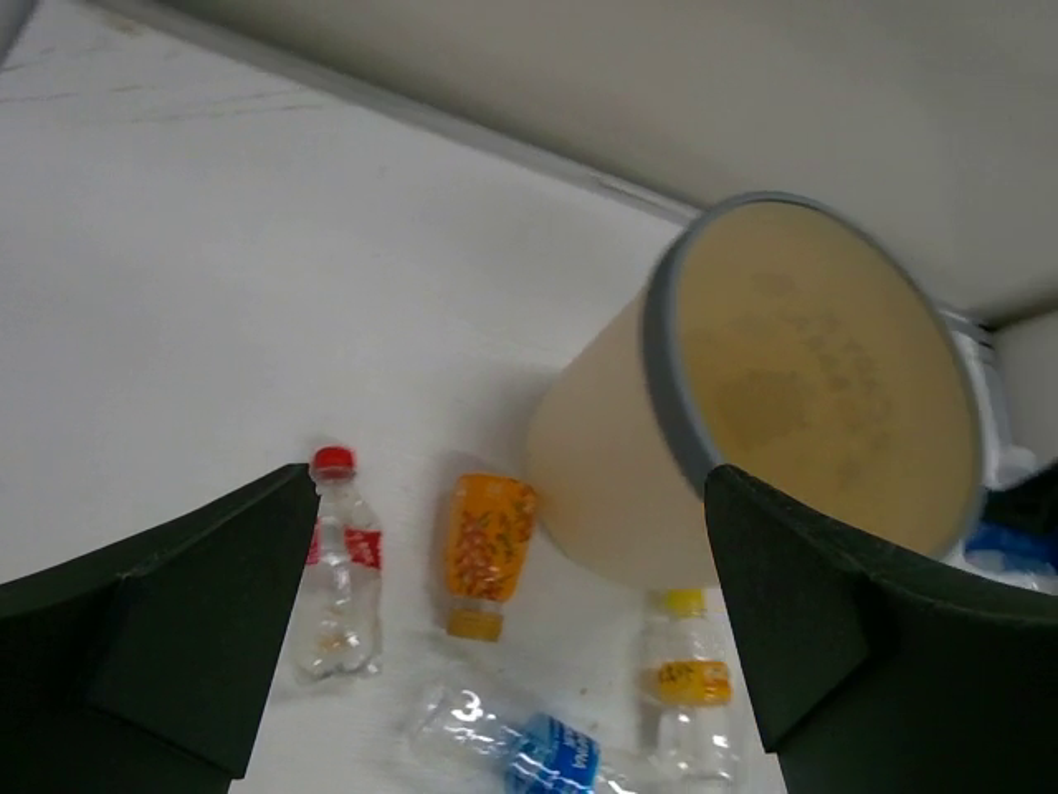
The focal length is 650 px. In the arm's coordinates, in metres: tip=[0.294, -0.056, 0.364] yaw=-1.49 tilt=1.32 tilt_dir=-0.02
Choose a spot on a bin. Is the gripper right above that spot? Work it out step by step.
Bin: pixel (602, 482)
Spot straight below the gripper: (341, 613)
Error right in the picture ≈ 0.150 m
Error up in the picture ≈ 0.082 m
Picture right, in the arm's axes = (cos(yaw), sin(yaw)) = (cos(-1.49), sin(-1.49)) = (0.081, -0.997)
Picture up, in the arm's axes = (-sin(yaw), cos(yaw)) = (0.997, 0.081)
Move = error right × picture right + error up × picture up = 0.150 × (0.081, -0.997) + 0.082 × (0.997, 0.081) = (0.094, -0.143) m
New position = tip + move = (0.294, -0.056) + (0.094, -0.143) = (0.388, -0.199) m
Length of the move = √(0.094² + (-0.143)²) = 0.171 m
Lined up (within 0.02 m)? 0.171 ≥ 0.02, so no
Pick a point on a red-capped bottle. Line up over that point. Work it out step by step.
Red-capped bottle: pixel (339, 571)
Spot straight below the gripper: (341, 613)
Error right in the picture ≈ -0.005 m
Error up in the picture ≈ 0.024 m
Picture right, in the arm's axes = (cos(yaw), sin(yaw)) = (cos(-1.49), sin(-1.49)) = (0.081, -0.997)
Picture up, in the arm's axes = (-sin(yaw), cos(yaw)) = (0.997, 0.081)
Move = error right × picture right + error up × picture up = -0.005 × (0.081, -0.997) + 0.024 × (0.997, 0.081) = (0.024, 0.007) m
New position = tip + move = (0.294, -0.056) + (0.024, 0.007) = (0.318, -0.049) m
Length of the move = √(0.024² + 0.007²) = 0.025 m
Already lined up (within 0.02 m)? 0.025 ≥ 0.02, so no
